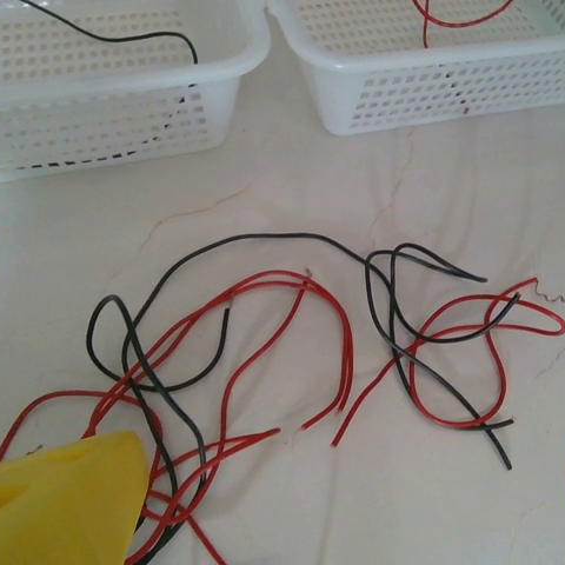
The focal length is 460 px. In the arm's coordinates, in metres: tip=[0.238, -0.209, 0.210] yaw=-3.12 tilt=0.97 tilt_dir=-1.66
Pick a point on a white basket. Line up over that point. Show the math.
White basket: at (549, 52)
Where the gripper would land: (305, 510)
Error right in the image ≈ 0.153 m
Error up in the image ≈ 0.283 m
Image right, in the arm's axes = (cos(yaw), sin(yaw)) = (cos(-3.12), sin(-3.12)) = (-1.000, -0.022)
Image up, in the arm's axes = (-sin(yaw), cos(yaw)) = (0.022, -1.000)
Move = error right · image right + error up · image up = 0.153 · (-1.000, -0.022) + 0.283 · (0.022, -1.000) = (-0.147, -0.286) m
Target = tip + move = (0.238, -0.209) + (-0.147, -0.286) = (0.091, -0.495) m
Length of the move = √((-0.147)² + (-0.286)²) = 0.322 m
Lined up before the move (within 0.02 m)? 0.322 ≥ 0.02, so no
